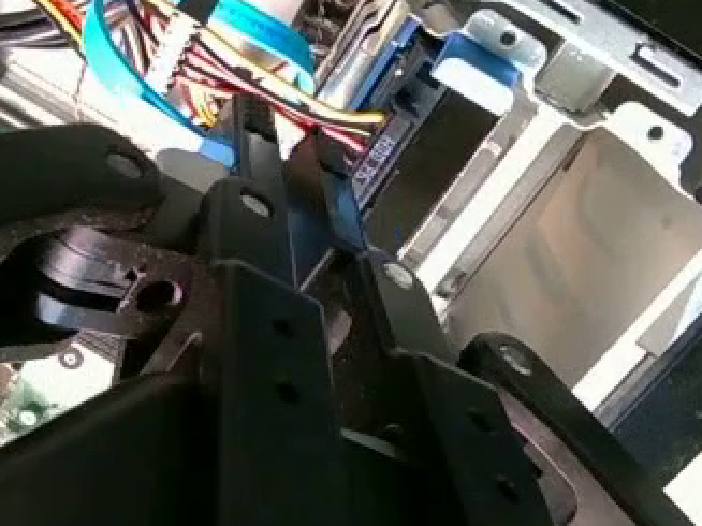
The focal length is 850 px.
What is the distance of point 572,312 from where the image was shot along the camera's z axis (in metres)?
0.265

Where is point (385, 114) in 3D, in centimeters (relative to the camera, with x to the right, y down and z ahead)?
(0.7, -3.2, 18.3)

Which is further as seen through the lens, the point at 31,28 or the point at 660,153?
the point at 31,28

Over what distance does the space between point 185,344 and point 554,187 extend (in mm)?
257

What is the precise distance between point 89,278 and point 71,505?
4.3 cm

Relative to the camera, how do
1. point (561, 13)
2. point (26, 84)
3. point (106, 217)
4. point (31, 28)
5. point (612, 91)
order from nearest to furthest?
point (106, 217), point (561, 13), point (612, 91), point (31, 28), point (26, 84)

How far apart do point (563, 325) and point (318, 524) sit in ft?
0.670

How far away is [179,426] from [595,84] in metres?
0.132

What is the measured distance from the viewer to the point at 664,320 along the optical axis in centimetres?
18.6

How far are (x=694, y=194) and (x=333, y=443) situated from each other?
0.118 metres

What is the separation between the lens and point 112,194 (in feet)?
0.338

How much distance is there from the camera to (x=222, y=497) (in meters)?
0.069

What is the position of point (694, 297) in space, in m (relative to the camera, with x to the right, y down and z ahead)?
(0.068, 0.007, 0.183)

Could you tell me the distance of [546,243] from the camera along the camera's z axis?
1.017ft

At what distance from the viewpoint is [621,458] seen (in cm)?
12.0

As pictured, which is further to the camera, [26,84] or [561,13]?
[26,84]

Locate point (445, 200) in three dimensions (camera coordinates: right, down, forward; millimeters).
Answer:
(20, -14, 191)

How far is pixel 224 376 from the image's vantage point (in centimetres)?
8.2

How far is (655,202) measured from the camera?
0.237m

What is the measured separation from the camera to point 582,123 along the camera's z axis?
182 mm

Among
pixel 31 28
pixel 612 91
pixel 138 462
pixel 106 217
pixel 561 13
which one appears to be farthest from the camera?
pixel 31 28

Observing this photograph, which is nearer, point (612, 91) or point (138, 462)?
point (138, 462)

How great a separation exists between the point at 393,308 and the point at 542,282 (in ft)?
0.601
